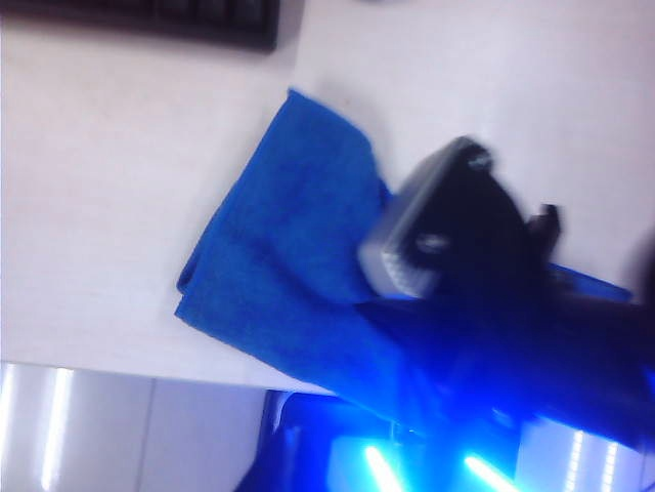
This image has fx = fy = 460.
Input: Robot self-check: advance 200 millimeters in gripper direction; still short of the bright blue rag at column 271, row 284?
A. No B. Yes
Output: A
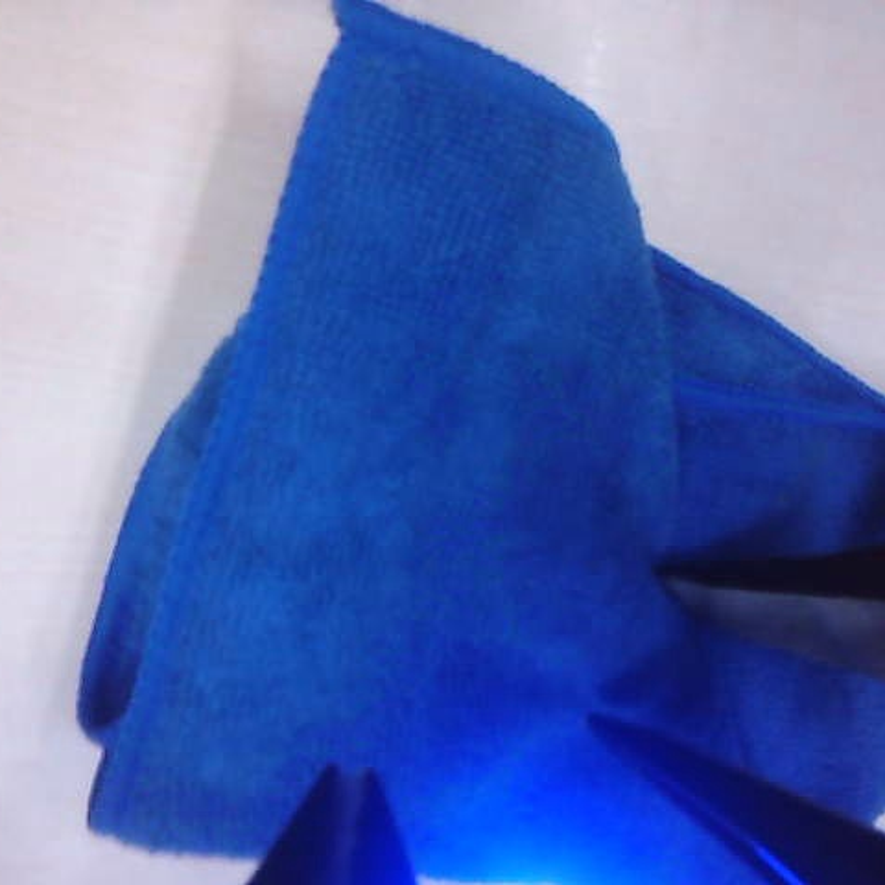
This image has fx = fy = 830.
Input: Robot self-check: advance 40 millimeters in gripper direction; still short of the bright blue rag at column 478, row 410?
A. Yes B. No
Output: A
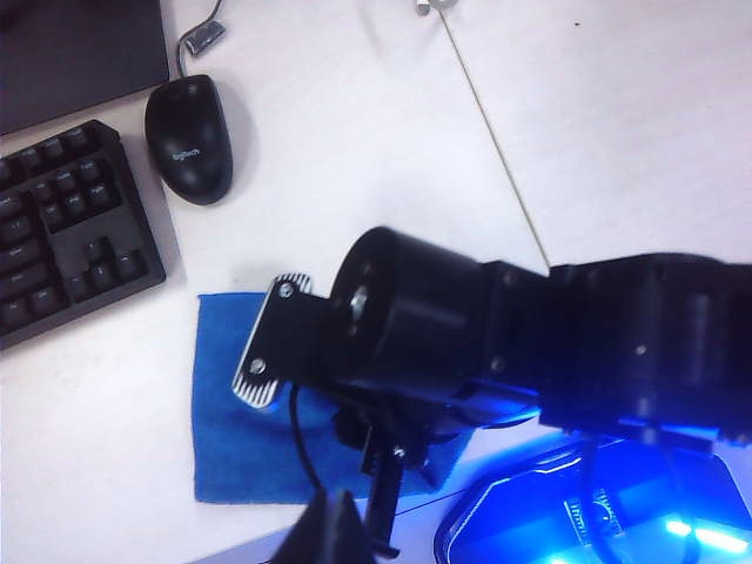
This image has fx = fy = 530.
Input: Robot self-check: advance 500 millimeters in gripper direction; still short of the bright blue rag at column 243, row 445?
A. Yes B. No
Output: B
